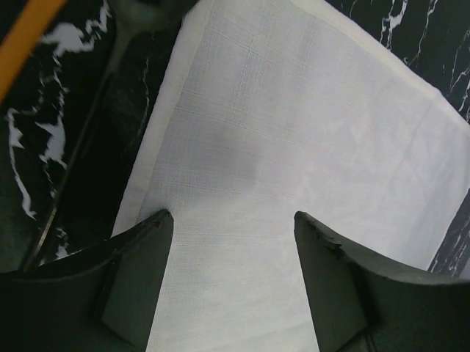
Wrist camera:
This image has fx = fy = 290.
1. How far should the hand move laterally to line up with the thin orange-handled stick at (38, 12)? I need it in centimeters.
6.4 cm to the left or so.
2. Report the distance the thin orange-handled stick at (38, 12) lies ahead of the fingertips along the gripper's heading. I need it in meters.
The thin orange-handled stick at (38, 12) is 0.021 m ahead.
